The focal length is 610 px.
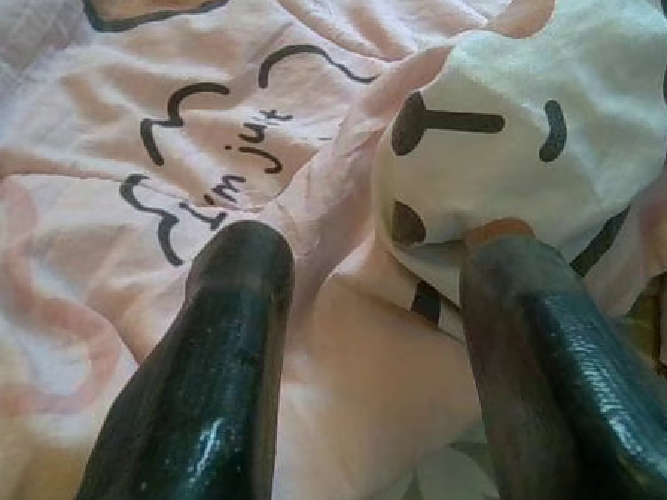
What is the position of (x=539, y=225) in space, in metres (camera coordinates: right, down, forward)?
(0.058, -0.007, 0.169)

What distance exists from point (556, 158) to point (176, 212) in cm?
14.3

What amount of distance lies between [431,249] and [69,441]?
4.58 inches

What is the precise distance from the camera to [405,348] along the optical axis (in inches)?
8.09

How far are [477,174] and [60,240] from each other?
0.145 metres

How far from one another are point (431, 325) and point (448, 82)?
0.082 m

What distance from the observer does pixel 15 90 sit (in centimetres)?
25.3

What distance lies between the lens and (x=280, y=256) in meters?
0.099

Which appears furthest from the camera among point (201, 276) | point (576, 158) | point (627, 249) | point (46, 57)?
point (46, 57)

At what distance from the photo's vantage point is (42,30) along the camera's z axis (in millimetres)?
272

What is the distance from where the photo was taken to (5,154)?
236mm

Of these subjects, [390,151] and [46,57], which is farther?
[46,57]

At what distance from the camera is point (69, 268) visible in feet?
0.673

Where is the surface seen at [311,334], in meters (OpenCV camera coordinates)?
(-0.008, 0.030, 0.213)

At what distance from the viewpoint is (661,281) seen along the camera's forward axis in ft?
0.725

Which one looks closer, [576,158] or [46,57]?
[576,158]

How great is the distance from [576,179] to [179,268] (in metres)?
0.136

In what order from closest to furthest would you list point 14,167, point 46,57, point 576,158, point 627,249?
point 576,158, point 627,249, point 14,167, point 46,57

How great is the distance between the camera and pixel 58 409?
0.167 meters

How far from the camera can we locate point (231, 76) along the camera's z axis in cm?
27.8

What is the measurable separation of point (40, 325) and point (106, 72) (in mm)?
134

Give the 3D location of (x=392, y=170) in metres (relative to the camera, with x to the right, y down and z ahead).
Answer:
(0.017, -0.024, 0.179)
